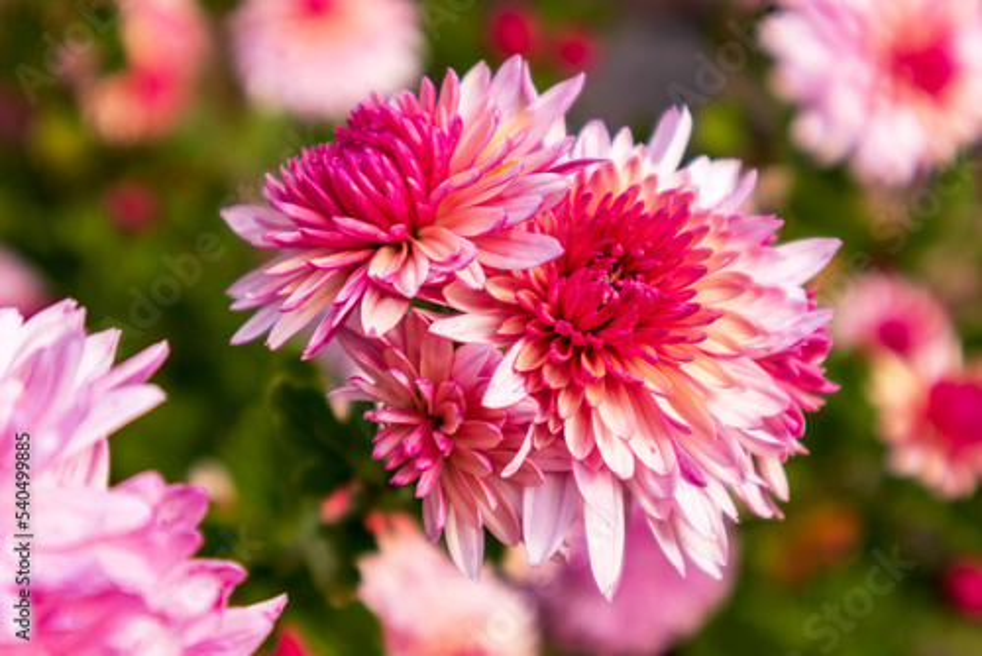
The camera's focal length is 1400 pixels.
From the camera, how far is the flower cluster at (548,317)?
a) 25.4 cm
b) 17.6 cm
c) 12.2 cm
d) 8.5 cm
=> b) 17.6 cm
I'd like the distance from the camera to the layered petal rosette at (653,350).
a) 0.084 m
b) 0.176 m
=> b) 0.176 m
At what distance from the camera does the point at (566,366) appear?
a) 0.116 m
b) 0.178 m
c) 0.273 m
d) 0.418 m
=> b) 0.178 m
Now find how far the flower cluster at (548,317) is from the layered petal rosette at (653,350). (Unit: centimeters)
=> 1.4 cm
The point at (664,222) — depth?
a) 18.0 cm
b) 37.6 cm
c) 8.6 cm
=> a) 18.0 cm
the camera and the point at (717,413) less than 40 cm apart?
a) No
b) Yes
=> b) Yes
